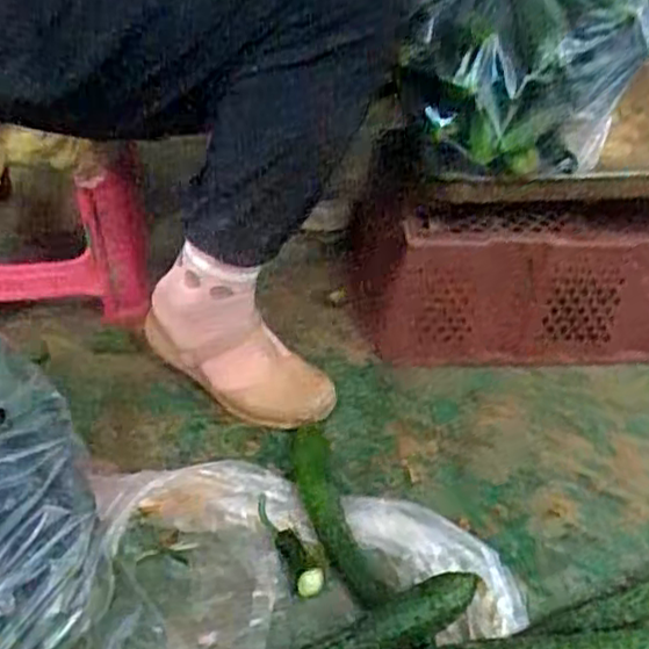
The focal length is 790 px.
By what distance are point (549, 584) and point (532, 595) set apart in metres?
0.020

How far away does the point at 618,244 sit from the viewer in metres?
0.876

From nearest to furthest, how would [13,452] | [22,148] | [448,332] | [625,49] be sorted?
[13,452] < [625,49] < [22,148] < [448,332]

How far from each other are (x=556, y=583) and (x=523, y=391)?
0.240 meters

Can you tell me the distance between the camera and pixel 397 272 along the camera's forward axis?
0.925 m

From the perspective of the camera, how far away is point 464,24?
2.470 feet

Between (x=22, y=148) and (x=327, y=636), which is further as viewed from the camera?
(x=22, y=148)

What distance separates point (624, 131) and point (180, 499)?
0.619m

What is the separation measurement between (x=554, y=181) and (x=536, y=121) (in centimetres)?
7.7

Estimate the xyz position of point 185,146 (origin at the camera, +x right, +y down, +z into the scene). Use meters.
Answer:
(-0.141, -0.180, 0.803)

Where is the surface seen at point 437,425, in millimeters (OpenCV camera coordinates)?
(119, 107, 833)

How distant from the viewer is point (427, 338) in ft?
3.082

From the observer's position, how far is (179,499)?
743 mm

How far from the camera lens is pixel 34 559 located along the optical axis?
0.542 meters

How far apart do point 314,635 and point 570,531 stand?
0.267 metres

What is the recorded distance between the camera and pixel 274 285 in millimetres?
1021

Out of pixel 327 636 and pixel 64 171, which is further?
pixel 64 171

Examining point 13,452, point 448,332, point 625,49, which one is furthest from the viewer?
point 448,332

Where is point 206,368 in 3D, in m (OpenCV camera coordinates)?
(-0.128, 0.048, 0.858)

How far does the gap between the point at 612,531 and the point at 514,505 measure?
3.59 inches

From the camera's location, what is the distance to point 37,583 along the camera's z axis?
54.0cm

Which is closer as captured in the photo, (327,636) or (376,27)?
(327,636)

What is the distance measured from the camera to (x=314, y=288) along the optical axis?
3.355 feet
